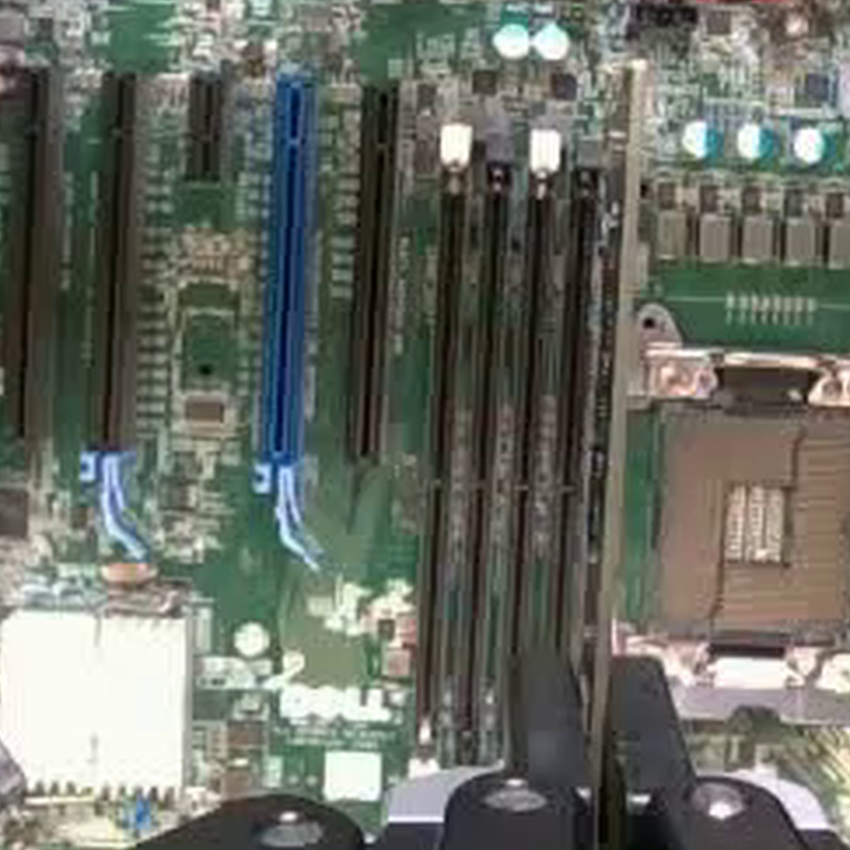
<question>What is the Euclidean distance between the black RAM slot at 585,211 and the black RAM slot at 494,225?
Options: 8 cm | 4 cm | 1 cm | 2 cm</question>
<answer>2 cm</answer>
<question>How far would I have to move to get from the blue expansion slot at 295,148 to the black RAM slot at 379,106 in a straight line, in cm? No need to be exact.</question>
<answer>2 cm</answer>
